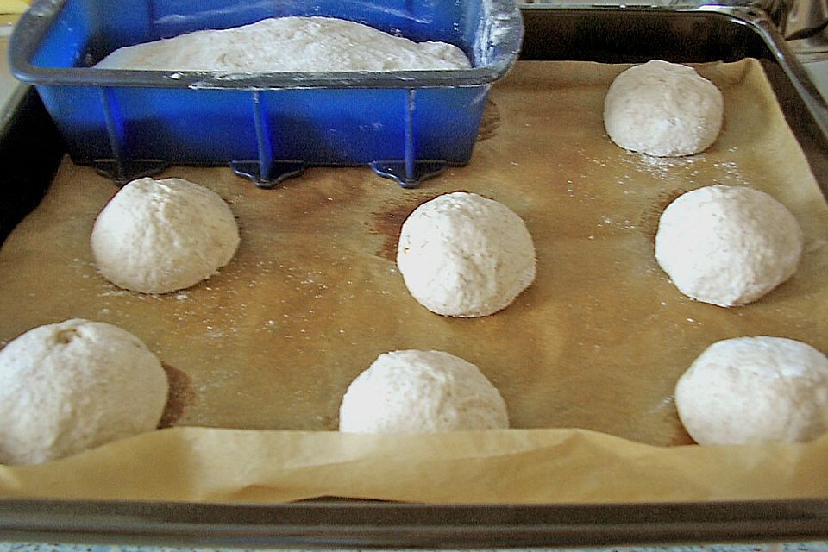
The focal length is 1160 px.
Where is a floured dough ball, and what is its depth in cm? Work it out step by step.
Location: (422, 397)
Endpoints: (342, 397), (501, 397)
Apparent span = 501 - 342 = 159 px
Real span ≈ 7.4 cm
Distance from the camera = focal length × real span / apparent span = 1160 × 7.4 / 159 = 54.0 cm
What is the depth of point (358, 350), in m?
0.59
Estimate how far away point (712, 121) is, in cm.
68.5
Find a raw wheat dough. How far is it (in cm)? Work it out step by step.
Location: (287, 48)
Endpoints: (98, 64), (458, 48)
Apparent span = √((458 - 98)² + (64 - 48)²) = 360 px
Real span ≈ 21.4 cm
Distance from the camera = focal length × real span / apparent span = 1160 × 21.4 / 360 = 69.0 cm
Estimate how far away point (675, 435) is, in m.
0.56
